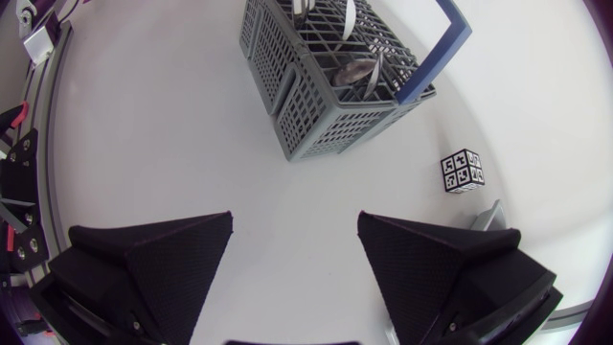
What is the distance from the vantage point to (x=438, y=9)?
43.4cm

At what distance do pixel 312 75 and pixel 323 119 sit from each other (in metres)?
0.033

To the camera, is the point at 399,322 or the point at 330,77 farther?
the point at 330,77

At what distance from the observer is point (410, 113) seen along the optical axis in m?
0.355

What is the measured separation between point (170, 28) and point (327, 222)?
37.1cm

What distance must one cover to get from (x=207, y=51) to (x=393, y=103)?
0.257 meters

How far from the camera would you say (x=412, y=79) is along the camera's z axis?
14.2 cm

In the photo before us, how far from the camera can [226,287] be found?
17.7cm

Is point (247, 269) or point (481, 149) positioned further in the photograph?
point (481, 149)

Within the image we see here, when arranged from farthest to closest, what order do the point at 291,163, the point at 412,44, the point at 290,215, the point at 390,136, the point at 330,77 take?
1. the point at 412,44
2. the point at 390,136
3. the point at 291,163
4. the point at 290,215
5. the point at 330,77

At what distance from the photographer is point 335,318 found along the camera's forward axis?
7.66 inches

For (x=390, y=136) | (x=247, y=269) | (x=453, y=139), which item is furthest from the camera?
(x=453, y=139)

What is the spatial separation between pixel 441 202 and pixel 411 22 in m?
0.589

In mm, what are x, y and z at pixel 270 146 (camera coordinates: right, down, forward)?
(-30, -17, 243)

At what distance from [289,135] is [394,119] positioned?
110mm

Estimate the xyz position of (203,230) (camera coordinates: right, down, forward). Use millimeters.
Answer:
(-34, 25, 72)

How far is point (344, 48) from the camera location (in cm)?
16.4

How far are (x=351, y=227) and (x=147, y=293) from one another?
230 mm

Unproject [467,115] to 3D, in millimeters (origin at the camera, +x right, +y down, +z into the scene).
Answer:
(488, -132, 474)

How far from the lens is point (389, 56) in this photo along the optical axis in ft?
0.590

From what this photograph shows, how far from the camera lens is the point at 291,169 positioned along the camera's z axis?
0.242 meters

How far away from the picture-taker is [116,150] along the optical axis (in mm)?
182

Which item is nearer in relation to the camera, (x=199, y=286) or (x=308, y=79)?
(x=199, y=286)
